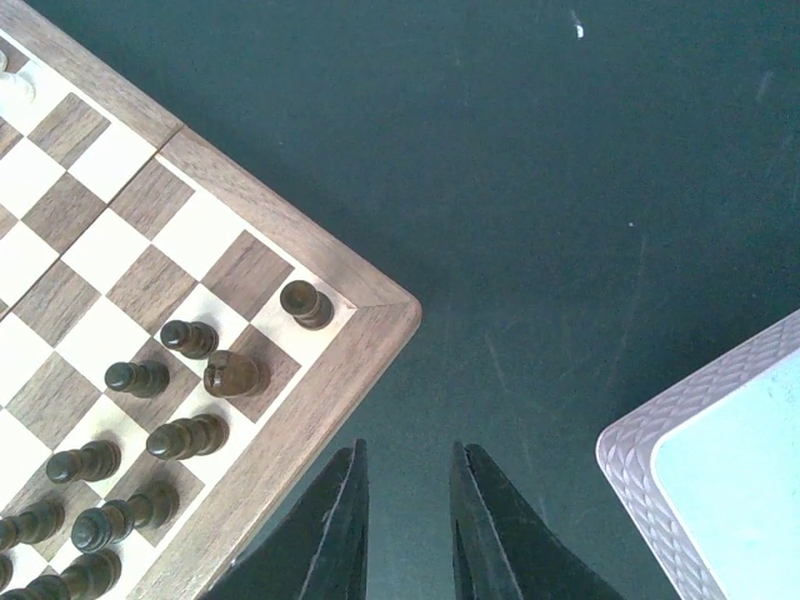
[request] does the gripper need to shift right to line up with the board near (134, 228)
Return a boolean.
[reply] False
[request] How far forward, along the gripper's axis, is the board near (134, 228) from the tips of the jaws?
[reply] 13.8 centimeters
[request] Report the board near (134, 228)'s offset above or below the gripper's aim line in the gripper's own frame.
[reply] Up: 0.5 centimeters
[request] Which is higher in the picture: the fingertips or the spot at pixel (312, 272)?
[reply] The spot at pixel (312, 272)
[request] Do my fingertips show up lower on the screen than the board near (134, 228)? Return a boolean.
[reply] True
